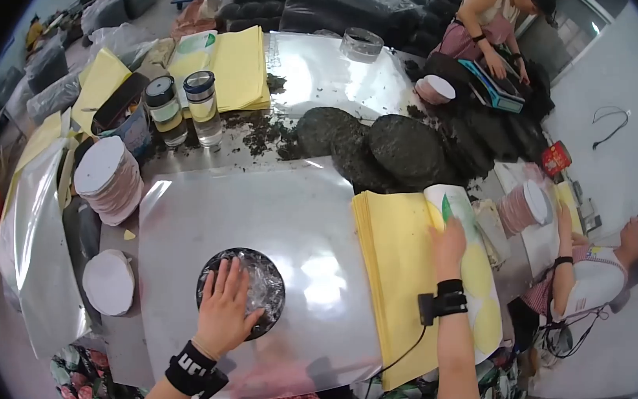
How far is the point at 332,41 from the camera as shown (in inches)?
35.20

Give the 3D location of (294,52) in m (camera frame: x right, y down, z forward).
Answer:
(-0.099, -0.558, 0.790)

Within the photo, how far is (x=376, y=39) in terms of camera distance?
3.038 ft

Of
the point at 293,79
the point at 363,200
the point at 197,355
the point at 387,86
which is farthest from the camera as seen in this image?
the point at 387,86

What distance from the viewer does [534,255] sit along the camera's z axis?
0.64m

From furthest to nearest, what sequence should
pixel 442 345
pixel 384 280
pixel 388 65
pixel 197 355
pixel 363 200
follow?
pixel 388 65, pixel 363 200, pixel 384 280, pixel 442 345, pixel 197 355

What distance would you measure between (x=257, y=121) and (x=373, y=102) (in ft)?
1.25

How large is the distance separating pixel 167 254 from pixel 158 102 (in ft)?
1.08

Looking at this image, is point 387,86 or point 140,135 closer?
point 140,135

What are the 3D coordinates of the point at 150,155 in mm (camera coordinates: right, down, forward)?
(-464, -127, 535)

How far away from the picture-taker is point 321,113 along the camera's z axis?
2.167ft

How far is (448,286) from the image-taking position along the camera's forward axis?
42.6 centimetres

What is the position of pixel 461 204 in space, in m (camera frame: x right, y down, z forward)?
(0.400, 0.009, 0.595)

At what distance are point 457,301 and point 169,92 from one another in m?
0.75

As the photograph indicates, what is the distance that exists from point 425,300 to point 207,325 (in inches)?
16.45

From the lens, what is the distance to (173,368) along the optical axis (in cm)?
26.0

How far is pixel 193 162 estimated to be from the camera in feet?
1.82

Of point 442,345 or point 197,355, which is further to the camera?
point 442,345

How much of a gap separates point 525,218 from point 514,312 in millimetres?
1159

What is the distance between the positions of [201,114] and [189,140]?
0.17 meters

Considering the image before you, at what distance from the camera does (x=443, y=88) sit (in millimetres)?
772

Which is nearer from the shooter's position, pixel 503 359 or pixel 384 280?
pixel 384 280

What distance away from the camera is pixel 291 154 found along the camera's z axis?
23.70 inches
